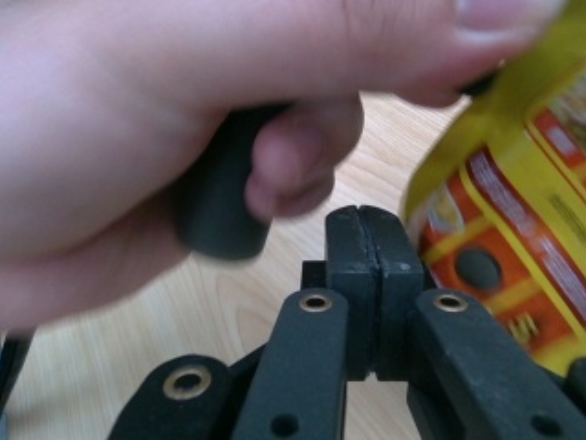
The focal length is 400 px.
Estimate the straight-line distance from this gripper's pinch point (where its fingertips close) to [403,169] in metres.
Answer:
0.159

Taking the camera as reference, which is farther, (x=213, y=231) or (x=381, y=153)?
(x=381, y=153)

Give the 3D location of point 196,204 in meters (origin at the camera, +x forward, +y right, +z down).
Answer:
(0.076, -0.018, -0.003)

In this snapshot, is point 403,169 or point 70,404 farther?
point 403,169

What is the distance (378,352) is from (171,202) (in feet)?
0.191

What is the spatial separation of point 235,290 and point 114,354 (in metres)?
0.073

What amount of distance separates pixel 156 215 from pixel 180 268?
181mm

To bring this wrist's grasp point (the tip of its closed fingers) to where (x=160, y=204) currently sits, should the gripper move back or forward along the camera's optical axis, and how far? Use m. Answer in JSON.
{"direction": "back", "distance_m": 0.031}

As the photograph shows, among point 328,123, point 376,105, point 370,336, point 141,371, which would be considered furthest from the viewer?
point 376,105

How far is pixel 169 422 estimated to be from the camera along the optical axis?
0.059 metres

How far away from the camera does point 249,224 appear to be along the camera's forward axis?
76 mm

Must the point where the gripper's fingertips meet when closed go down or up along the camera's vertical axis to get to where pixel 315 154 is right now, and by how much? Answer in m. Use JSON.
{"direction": "up", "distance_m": 0.017}

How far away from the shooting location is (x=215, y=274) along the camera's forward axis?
0.242 metres

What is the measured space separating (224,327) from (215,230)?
152 mm

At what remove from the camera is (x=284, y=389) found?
0.200ft

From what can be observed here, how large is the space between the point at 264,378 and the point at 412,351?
4.0 cm

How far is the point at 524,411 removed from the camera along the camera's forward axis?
0.175ft

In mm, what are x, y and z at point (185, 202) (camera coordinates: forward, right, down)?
(78, -20, -3)

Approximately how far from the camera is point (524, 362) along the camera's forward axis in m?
0.063

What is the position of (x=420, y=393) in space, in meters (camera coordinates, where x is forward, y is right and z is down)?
(0.084, 0.028, 0.038)

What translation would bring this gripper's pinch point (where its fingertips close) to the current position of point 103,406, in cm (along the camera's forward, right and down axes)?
(9.7, -11.3, 8.7)

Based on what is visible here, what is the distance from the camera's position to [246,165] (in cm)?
7.1

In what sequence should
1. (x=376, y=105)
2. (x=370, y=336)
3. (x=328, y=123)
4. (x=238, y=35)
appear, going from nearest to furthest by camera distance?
(x=238, y=35)
(x=328, y=123)
(x=370, y=336)
(x=376, y=105)

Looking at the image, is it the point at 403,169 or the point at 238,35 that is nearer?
the point at 238,35

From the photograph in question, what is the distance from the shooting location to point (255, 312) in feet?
0.711

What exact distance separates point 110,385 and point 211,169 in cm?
18.8

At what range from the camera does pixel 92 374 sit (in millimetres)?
222
